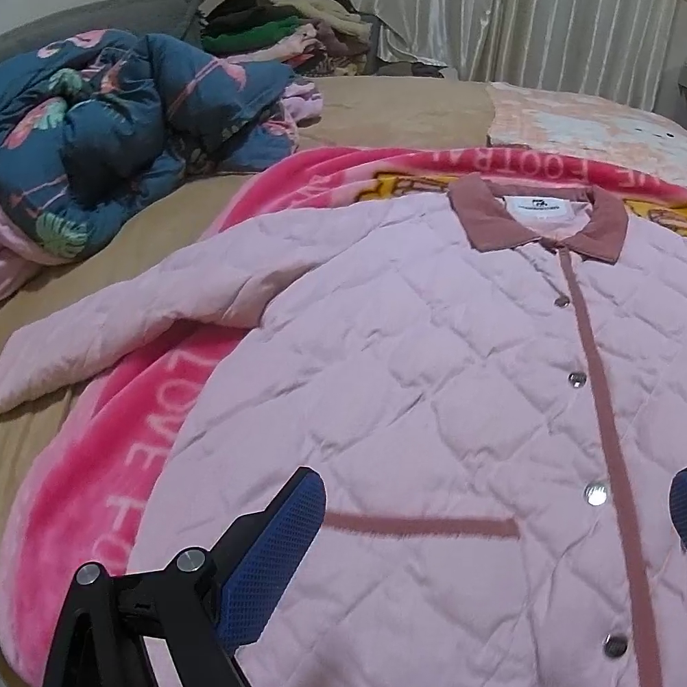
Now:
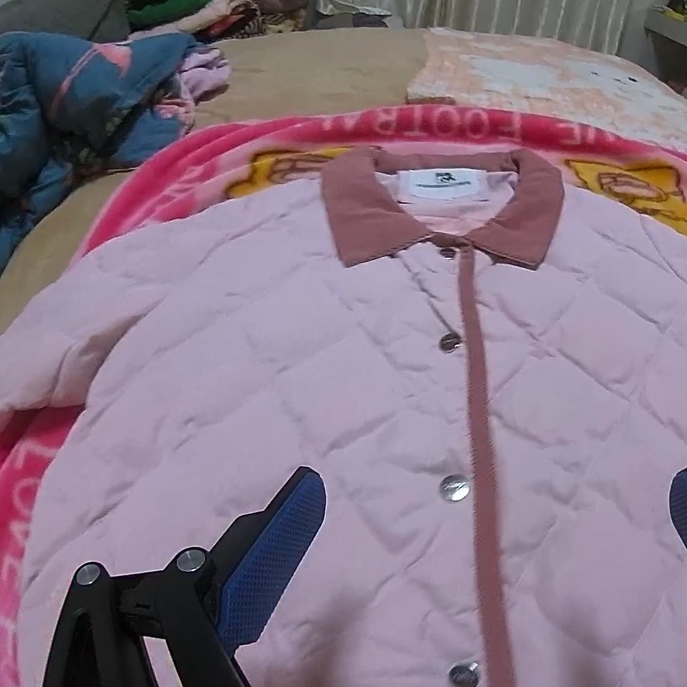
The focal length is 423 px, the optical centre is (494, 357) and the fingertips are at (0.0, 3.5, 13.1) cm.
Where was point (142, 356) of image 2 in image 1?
[325, 289]
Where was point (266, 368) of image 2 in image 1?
[433, 306]
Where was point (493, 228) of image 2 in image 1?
[581, 237]
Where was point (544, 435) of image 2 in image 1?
[633, 353]
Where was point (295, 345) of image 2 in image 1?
[452, 293]
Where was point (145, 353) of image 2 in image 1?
[327, 287]
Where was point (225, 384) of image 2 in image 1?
[402, 312]
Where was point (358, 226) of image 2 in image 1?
[485, 227]
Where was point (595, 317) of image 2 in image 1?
[656, 295]
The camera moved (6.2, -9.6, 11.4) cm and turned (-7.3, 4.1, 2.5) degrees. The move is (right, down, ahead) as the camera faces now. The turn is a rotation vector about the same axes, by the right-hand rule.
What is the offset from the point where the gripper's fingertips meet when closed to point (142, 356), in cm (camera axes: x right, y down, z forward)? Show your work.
Same point in image 1: (325, 289)
Lens distortion: too large to triangulate
Estimated depth: about 21.8 cm
Right of the camera: about -24.5 cm
Down from the camera: about 0.0 cm
From the fingertips = (right, down, depth) - fingertips = (-24.5, 0.0, 21.8) - (0.0, 3.5, 13.1) = (-24.5, -3.5, 8.7) cm
Would closing now pinch that exact spot? no
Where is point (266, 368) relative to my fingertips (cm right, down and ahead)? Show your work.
Same point in image 1: (433, 306)
Lens distortion: too large to triangulate
Estimated depth: about 24.0 cm
Right of the camera: about -14.4 cm
Down from the camera: about 0.7 cm
From the fingertips = (right, down, depth) - fingertips = (-14.4, 0.7, 24.0) - (0.0, 3.5, 13.1) = (-14.4, -2.8, 10.9) cm
Would closing now pinch that exact spot? no
